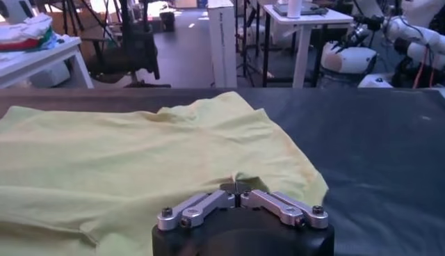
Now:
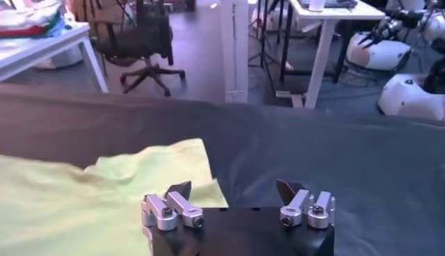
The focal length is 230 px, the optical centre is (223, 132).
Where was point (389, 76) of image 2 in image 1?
[361, 78]
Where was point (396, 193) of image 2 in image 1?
[388, 138]
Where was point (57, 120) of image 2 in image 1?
[73, 112]
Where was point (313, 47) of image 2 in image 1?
[289, 57]
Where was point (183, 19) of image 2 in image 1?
[163, 39]
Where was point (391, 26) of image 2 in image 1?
[357, 32]
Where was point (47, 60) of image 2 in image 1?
[28, 82]
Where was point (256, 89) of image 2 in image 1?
hidden
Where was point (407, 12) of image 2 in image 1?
[370, 17]
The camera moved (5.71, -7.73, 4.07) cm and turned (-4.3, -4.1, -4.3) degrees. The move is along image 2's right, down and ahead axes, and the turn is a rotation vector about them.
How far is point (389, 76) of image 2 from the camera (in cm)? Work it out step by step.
Same point in image 1: (361, 78)
Lens distortion: small
With the camera's turn undone = (361, 78) rotated by (4.3, 4.1, 4.3) degrees = (392, 68)
Parallax in y = 68 - 76 = -8 px, too small to triangulate
Depth ~ 216.6 cm
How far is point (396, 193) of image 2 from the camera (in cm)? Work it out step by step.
Same point in image 1: (388, 138)
Lens distortion: small
With the camera's turn undone = (388, 138) rotated by (4.3, 4.1, 4.3) degrees = (414, 134)
Parallax in y = 134 - 193 = -59 px
Pixels from centre = 134 - 132 = 2 px
Depth = (focal length * move down - pixels from centre * move ahead) / parallax = (230 * (-7.73) - 2 * 4.07) / (-59) = (-1777.9 - 8.14) / (-59) = -1786.04 / (-59) = 30.3 cm
